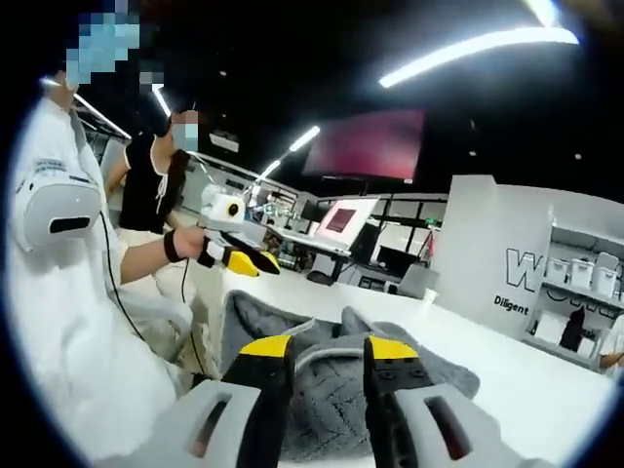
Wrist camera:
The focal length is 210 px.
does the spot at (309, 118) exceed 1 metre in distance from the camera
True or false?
true

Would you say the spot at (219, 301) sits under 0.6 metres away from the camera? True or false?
true

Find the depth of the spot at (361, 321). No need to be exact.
about 0.3 metres

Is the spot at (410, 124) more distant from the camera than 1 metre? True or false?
false

